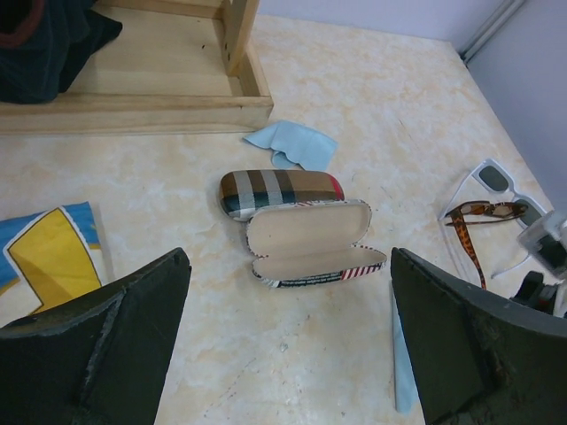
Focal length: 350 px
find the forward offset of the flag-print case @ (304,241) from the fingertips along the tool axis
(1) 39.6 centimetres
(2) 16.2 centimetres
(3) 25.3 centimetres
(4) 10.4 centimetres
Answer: 2
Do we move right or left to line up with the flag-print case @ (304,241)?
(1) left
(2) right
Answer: 2
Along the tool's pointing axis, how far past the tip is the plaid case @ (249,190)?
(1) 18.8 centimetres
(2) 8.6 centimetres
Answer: 1
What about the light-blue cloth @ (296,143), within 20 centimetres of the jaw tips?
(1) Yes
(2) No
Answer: 2
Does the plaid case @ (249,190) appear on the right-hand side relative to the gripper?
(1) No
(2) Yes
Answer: 1
